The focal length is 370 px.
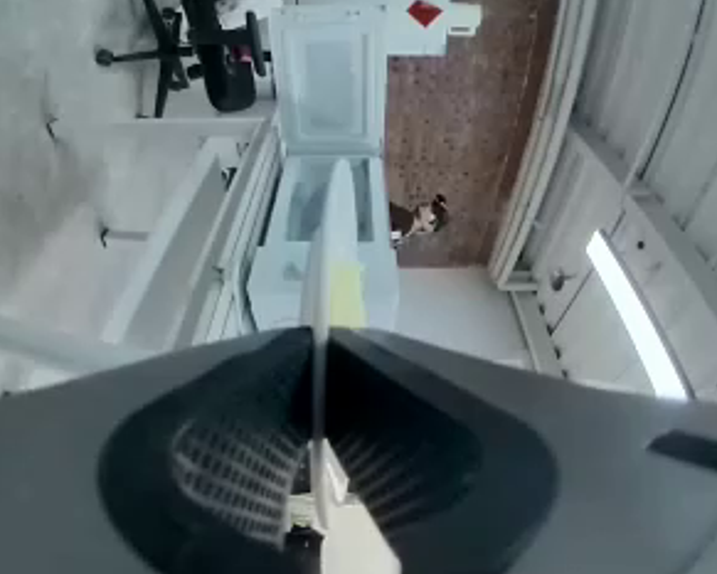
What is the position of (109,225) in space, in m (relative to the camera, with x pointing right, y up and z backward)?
(-0.938, 0.176, -1.228)

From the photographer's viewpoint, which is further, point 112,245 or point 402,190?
point 402,190

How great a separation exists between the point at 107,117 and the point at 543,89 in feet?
9.260

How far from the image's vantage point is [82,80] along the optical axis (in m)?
0.901

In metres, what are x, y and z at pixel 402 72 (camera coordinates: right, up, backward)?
(0.354, 1.484, -2.323)

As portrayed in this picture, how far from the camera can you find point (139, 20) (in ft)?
3.605

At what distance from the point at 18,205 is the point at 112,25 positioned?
78.0cm

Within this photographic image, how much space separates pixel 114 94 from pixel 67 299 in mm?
777

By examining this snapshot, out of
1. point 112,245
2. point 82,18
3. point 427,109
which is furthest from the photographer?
point 427,109

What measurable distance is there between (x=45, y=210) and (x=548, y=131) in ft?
9.777

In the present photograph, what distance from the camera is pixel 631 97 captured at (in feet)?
6.372

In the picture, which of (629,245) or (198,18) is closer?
(198,18)

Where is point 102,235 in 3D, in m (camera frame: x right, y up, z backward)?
(-0.940, 0.132, -1.195)

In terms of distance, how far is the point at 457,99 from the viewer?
98.73 inches

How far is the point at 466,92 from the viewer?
2.460 metres

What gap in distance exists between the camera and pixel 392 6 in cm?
148.5

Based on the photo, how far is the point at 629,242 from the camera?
2.258 meters

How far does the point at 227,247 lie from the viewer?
55.9cm

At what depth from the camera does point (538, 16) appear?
6.513 feet

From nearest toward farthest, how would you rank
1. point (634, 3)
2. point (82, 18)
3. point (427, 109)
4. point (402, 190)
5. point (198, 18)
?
point (82, 18)
point (198, 18)
point (634, 3)
point (427, 109)
point (402, 190)

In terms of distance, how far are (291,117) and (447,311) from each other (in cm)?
324.6

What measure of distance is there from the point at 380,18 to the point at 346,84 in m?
0.160
